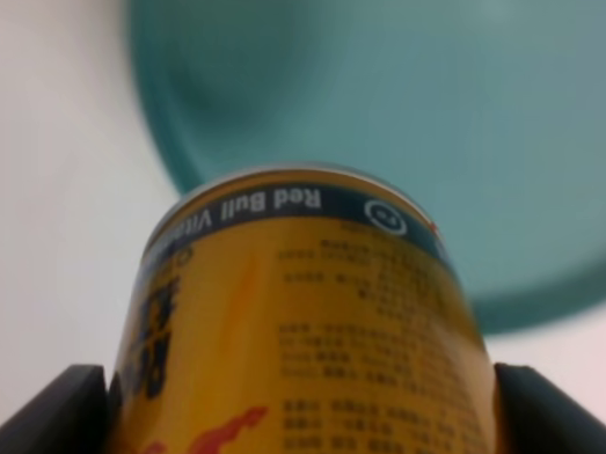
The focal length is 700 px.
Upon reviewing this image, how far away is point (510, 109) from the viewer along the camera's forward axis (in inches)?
8.83

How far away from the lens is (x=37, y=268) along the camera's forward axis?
224mm

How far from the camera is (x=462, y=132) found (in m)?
0.224

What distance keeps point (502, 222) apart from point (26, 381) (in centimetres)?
16.9

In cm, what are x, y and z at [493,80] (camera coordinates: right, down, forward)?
(5.9, -4.5, 22.1)

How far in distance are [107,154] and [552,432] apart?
160mm

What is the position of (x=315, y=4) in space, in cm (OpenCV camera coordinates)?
(0.4, -6.5, 20.6)

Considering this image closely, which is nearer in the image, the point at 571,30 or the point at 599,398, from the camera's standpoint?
the point at 571,30

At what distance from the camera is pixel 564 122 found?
0.748 feet

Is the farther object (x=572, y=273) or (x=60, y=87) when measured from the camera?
(x=572, y=273)

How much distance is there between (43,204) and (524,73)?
6.12 inches

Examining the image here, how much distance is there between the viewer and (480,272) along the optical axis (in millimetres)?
239

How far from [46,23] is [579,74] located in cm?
16.2

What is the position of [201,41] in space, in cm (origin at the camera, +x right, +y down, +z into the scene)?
(-3.0, -5.4, 20.4)

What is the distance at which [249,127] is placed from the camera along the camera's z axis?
0.214 m

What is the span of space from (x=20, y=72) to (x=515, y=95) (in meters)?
0.151

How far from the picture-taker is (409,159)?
0.224m

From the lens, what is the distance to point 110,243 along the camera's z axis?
22.5 centimetres

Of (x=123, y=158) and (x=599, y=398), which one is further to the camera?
(x=599, y=398)

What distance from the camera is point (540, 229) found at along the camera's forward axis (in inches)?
9.35
